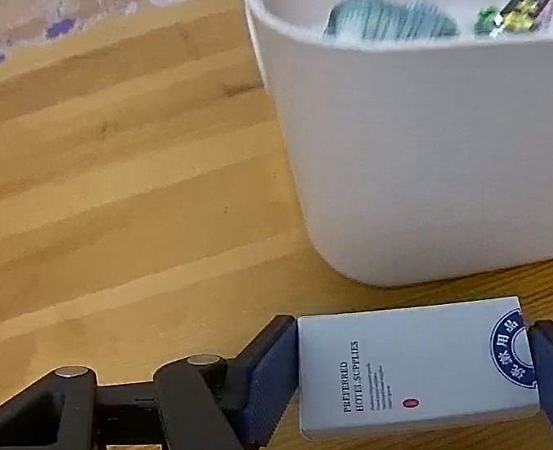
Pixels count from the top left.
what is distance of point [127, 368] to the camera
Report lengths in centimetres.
Approximately 23 cm.
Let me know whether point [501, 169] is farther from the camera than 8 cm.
Yep.
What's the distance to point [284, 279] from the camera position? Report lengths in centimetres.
Roughly 24 cm.
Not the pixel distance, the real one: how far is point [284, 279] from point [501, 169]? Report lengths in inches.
approx 4 in
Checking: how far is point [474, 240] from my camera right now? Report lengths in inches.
About 8 in from the camera.
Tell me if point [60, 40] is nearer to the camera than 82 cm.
Yep.
